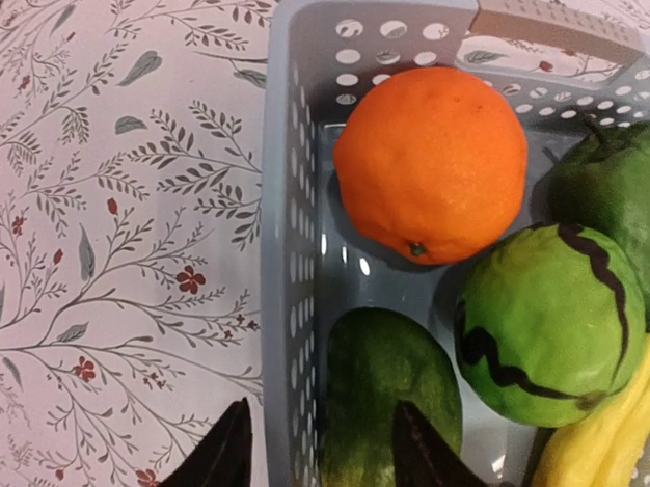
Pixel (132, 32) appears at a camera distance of 182 mm.
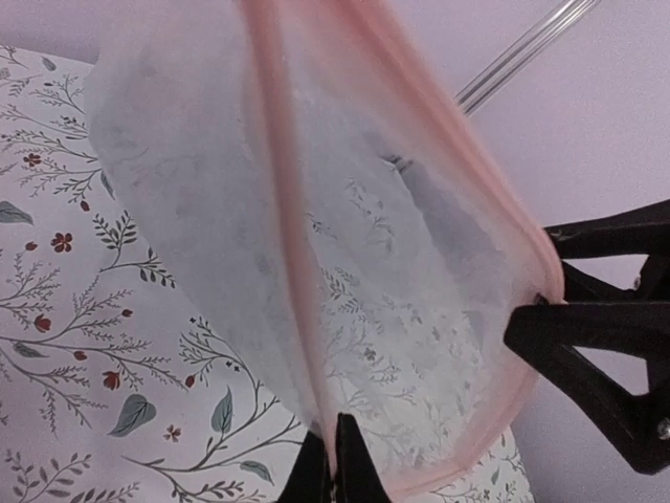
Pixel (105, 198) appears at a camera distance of 237 mm.
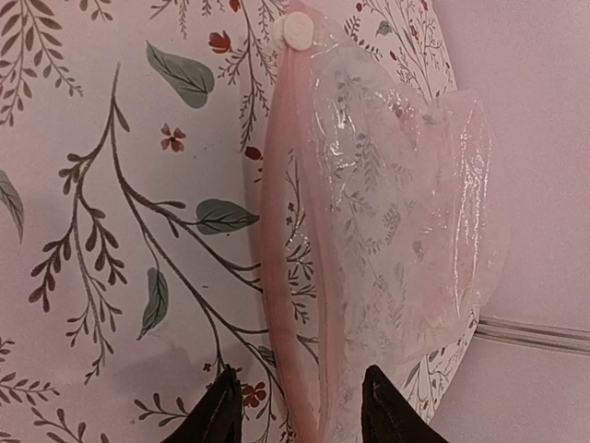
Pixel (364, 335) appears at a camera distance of 205 mm.
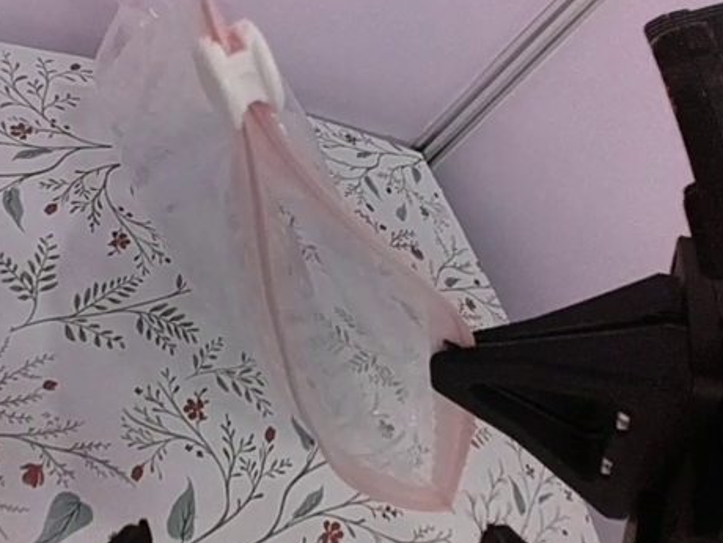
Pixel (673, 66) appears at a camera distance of 83 mm.
